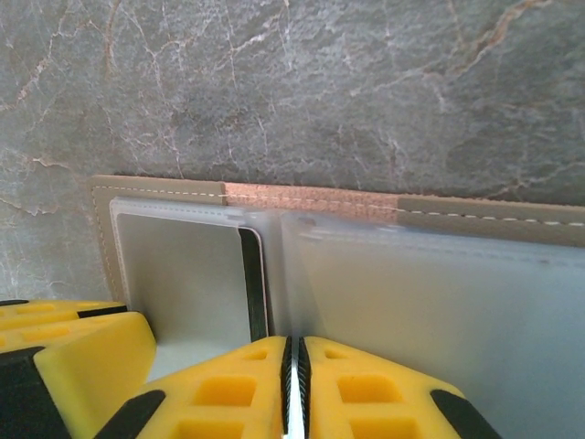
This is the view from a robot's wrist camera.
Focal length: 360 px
The camera is separated from the spot at column 426, row 53 by 64 mm.
Measured point to point, the spot at column 426, row 53 and the spot at column 473, row 331 are 53 mm apart.
The direct distance between the spot at column 255, row 281 and the spot at column 271, row 391 works out to 35 mm.
Comparing how far the spot at column 255, row 281 and the spot at column 473, row 331 are from the camera, the farther is the spot at column 255, row 281.
The picture puts the spot at column 526, row 406 at a depth of 68 mm.
From the lens, the spot at column 271, row 391 is about 63 mm away.
